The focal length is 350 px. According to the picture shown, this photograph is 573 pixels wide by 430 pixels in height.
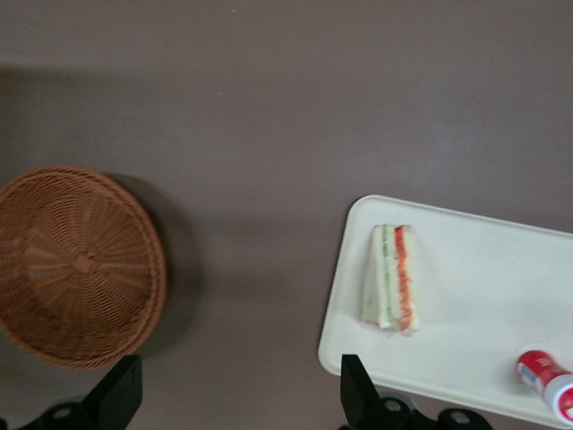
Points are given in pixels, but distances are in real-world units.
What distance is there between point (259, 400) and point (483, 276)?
373 millimetres

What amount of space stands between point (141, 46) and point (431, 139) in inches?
16.81

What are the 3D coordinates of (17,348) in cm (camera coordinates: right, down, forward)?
(-44.4, 21.2, 56.6)

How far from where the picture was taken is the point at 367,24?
1.496 ft

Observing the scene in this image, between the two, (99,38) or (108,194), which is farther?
(99,38)

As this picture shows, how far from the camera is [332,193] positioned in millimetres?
483

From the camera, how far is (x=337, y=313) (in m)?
0.498

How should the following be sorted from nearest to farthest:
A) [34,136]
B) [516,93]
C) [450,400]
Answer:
[516,93] → [450,400] → [34,136]

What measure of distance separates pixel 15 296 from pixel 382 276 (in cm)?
54.0

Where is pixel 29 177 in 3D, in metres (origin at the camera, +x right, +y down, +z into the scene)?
(-0.355, -0.057, 0.472)

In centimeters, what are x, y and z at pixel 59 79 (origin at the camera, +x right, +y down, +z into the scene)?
(-34.2, -20.9, 51.5)

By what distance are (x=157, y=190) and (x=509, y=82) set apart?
50.1 centimetres

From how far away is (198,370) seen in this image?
0.534 metres

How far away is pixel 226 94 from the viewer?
487 mm

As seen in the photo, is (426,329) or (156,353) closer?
(426,329)

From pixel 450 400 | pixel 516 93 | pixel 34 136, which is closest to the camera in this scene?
pixel 516 93

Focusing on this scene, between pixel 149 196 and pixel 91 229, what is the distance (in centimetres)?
10.1

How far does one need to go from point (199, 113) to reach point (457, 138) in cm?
35.5

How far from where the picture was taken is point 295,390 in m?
0.519

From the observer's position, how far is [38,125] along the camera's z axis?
20.71 inches

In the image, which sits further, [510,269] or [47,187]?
[47,187]

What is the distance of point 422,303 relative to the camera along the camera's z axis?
0.481 metres

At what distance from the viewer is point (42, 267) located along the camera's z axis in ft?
1.746
